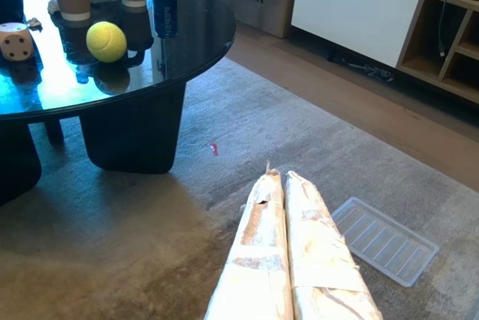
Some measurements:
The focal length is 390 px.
Tell me if the fuzzy yellow-green tennis ball near 105,37 would slide into a 30 millimetres opening without touching the sides.
Answer: No
Straight-line distance, the fuzzy yellow-green tennis ball near 105,37 to the die near 14,36? Give it in millimeters. Roughly is fine.
Answer: Roughly 149 millimetres
